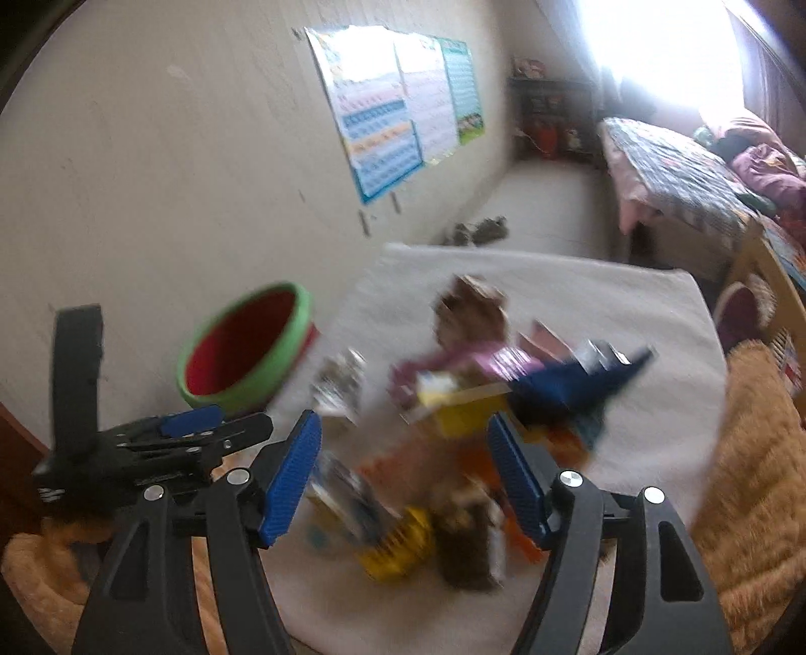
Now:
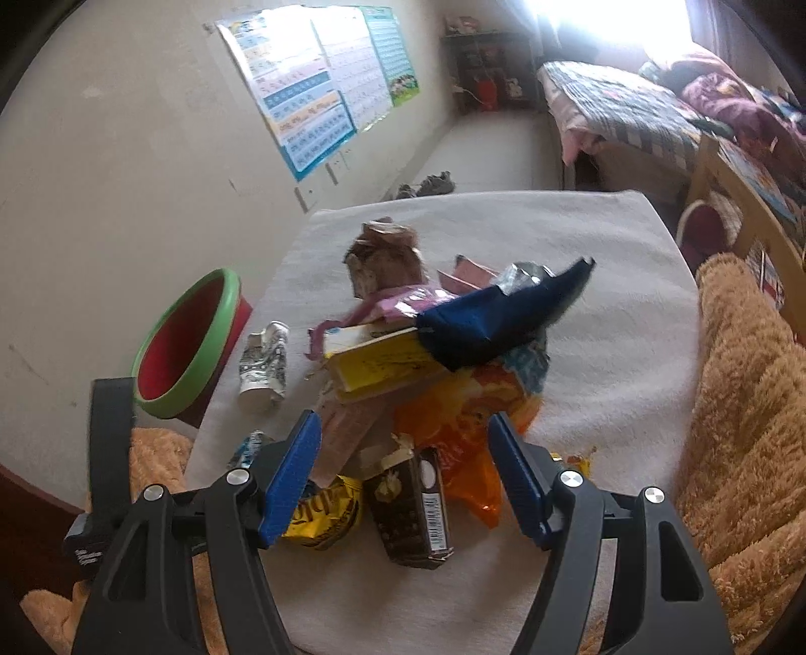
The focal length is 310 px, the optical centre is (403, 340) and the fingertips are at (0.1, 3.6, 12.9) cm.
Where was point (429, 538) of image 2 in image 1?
[490, 568]
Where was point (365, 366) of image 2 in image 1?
[460, 417]
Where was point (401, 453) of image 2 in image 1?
[474, 491]
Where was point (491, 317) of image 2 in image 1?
[570, 388]
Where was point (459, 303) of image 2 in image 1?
[545, 371]
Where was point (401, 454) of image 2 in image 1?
[473, 492]
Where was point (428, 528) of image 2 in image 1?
[490, 559]
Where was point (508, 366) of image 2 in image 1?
[573, 429]
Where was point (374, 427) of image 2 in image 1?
[445, 464]
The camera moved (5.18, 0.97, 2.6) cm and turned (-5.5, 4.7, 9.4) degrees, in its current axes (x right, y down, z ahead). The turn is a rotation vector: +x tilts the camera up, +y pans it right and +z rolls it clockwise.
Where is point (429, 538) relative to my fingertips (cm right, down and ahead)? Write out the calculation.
Same point in image 1: (490, 568)
Lens distortion: too large to triangulate
Depth by eye ≈ 15.5 cm
Right of the camera ≈ 1.6 cm
Down from the camera ≈ 11.7 cm
Offset = (right, down, depth) − fingertips = (1.6, 11.7, 15.5) − (0.1, 3.6, 12.9) = (1.5, 8.1, 2.6) cm
Between the fingers? no
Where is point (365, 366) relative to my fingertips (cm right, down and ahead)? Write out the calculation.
Same point in image 1: (460, 417)
Lens distortion: small
Without the rotation = (460, 417) rotated by (5.5, -4.7, -9.4) degrees = (442, 377)
Disparity in x = 442 − 365 = 77 px
Pixels from centre = 442 − 403 = 39 px
Depth = (focal length × move right − pixels from centre × move ahead) / disparity = (310 × 5.18 − 39 × 2.6) / 77 = (1605.8 − 101.4) / 77 = 1504.4 / 77 = 19.5 cm
Right of the camera = (x − centre x) × depth / focal length = (365 − 403) × 19.5 / 310 = -2.4 cm
Down from the camera = (y − centre y) × depth / focal length = (366 − 340) × 19.5 / 310 = 1.6 cm
Offset = (right, down, depth) − fingertips = (-2.4, 1.6, 19.5) − (0.1, 3.6, 12.9) = (-2.5, -2.0, 6.6) cm
Between the fingers? no
